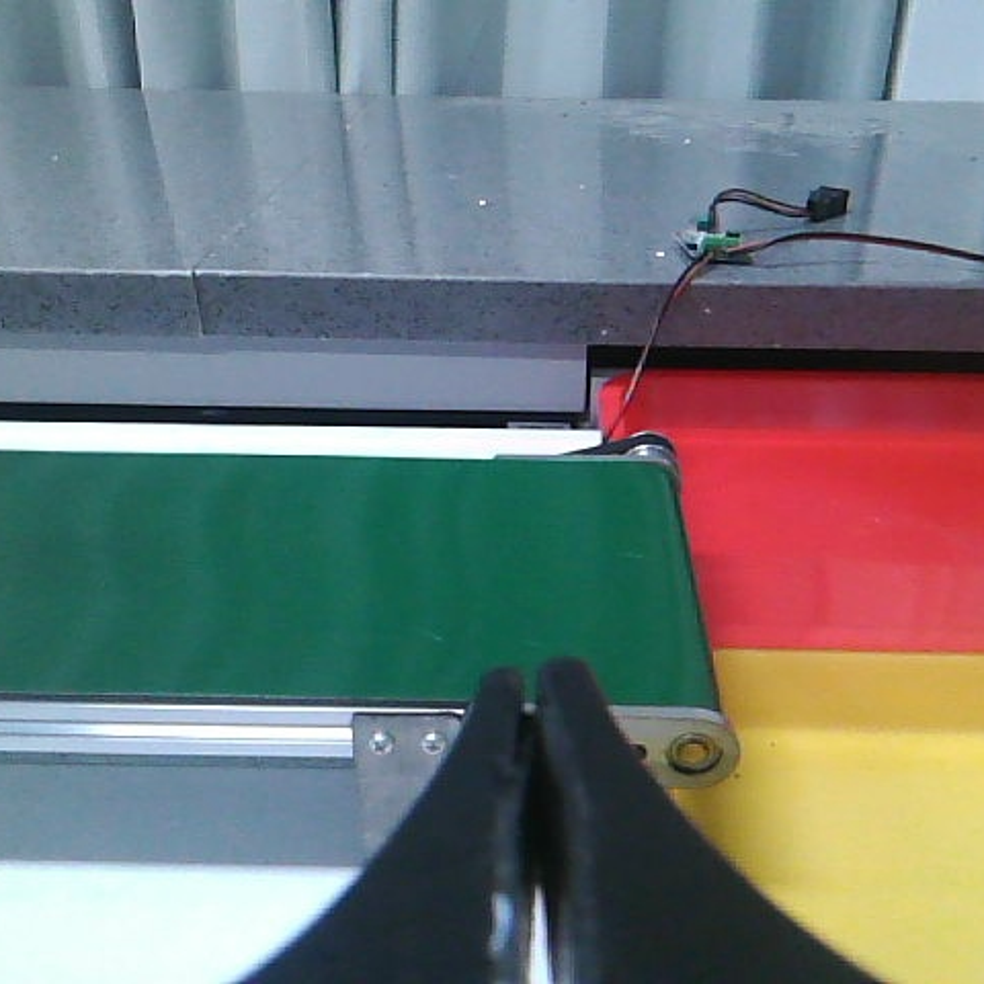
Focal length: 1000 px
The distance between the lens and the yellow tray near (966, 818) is 34.6 cm.
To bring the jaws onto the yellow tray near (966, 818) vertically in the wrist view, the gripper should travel 16.2 cm down.
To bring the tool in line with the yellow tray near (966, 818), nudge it right.
